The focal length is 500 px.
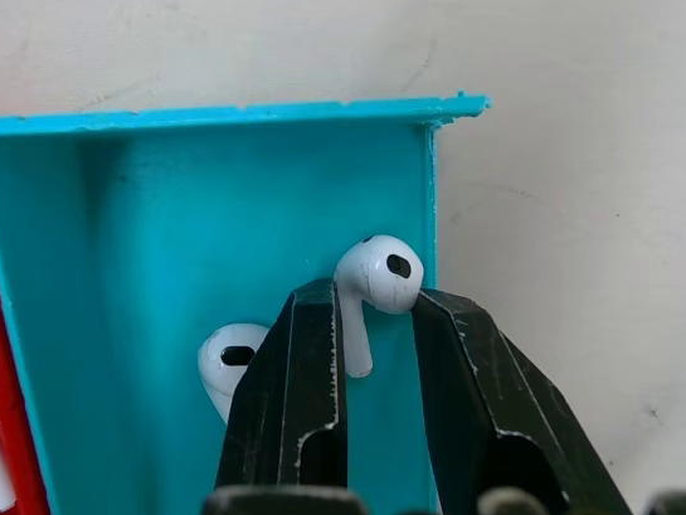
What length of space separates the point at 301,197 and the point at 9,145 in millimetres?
52

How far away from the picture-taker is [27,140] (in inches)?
3.14

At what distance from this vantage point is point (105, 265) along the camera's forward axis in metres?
0.099

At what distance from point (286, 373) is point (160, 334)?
5.1 cm

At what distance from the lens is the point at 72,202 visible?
3.69 inches

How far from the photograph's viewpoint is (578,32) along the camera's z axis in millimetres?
108

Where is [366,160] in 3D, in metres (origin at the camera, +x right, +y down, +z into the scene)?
(0.005, -0.021, 0.109)

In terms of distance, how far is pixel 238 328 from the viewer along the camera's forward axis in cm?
10.0

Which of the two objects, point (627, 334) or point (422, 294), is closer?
point (422, 294)

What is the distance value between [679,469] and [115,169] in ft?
0.534

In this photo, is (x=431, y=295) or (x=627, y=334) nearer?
(x=431, y=295)

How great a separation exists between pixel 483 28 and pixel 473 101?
0.099 feet

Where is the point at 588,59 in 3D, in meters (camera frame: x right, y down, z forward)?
(0.054, -0.043, 0.110)

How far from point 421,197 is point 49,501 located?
3.62 inches

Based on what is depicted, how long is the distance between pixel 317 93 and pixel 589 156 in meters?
0.063

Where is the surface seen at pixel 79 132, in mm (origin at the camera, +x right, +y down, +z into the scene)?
(-38, -18, 71)

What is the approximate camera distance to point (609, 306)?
0.122 metres

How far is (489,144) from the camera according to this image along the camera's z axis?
109 mm

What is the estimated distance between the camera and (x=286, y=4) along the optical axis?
0.099m

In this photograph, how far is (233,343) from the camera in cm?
9.7
